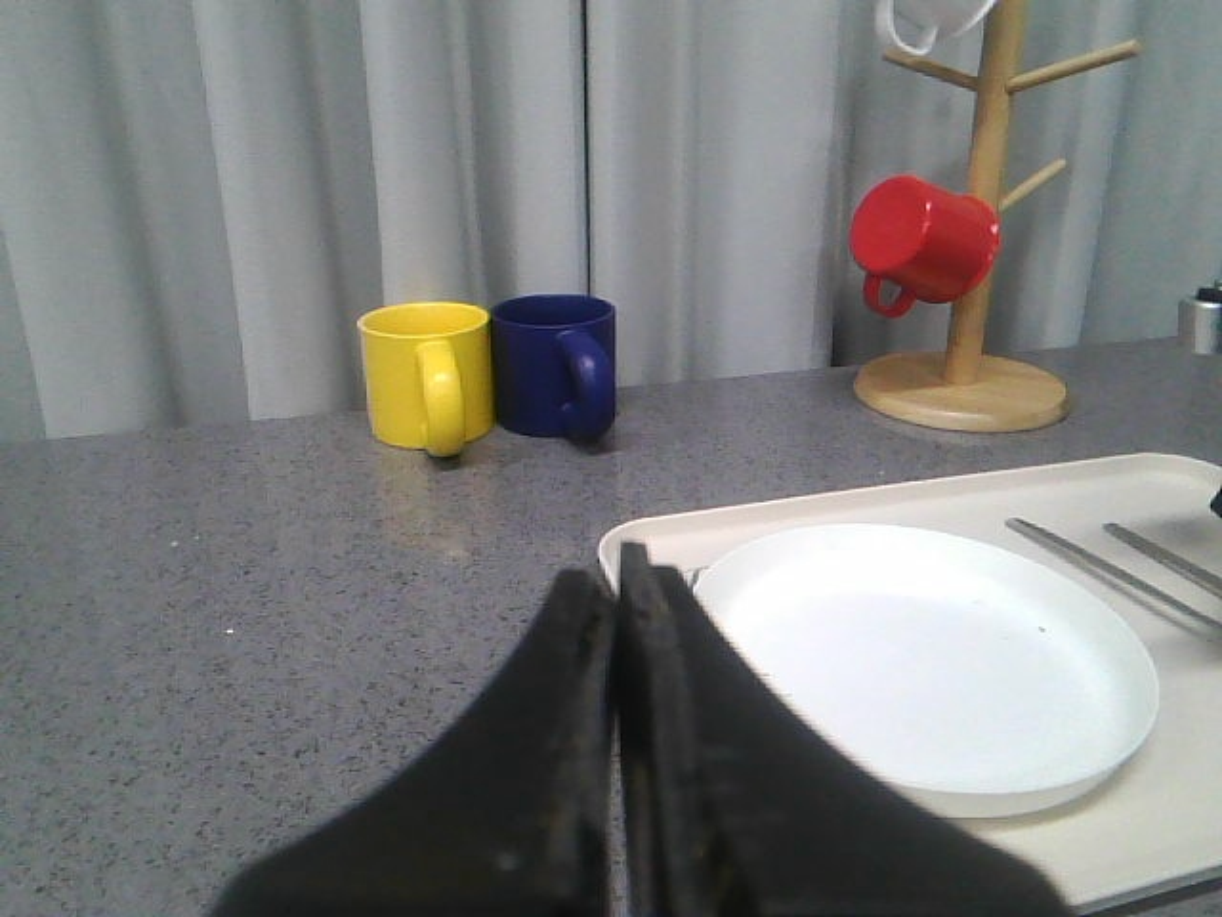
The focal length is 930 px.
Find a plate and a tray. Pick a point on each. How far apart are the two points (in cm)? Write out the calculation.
Plate: at (990, 688), depth ≈ 38.8 cm
Tray: at (1142, 835), depth ≈ 31.7 cm
Difference across the image ≈ 3.7 cm
Depth difference = 38.8 − 31.7 = 7.1 cm
Distance = √(difference across the image² + depth difference²) = √(3.7² + 7.1²) = 8.0 cm
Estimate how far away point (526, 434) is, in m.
0.653
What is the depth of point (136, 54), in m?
0.626
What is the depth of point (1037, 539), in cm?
50.1
